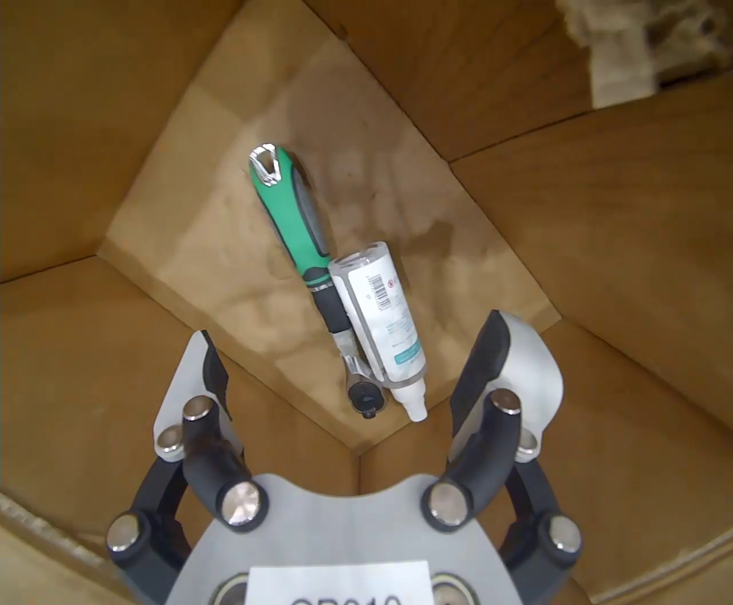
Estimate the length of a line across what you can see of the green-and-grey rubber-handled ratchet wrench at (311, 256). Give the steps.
Actual size: about 20.6 cm
Endpoints: (261, 144), (380, 409)
Apparent size = sqrt((380 - 261)^2 + (409 - 144)^2) = 290 px
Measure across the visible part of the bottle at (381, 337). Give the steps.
Actual size: about 3.7 cm
Endpoints: (361, 346), (413, 325)
Apparent size = sqrt((413 - 361)^2 + (346 - 325)^2) = 56 px
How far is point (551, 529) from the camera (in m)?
0.066
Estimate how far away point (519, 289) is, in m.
0.208
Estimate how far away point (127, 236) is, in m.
0.205
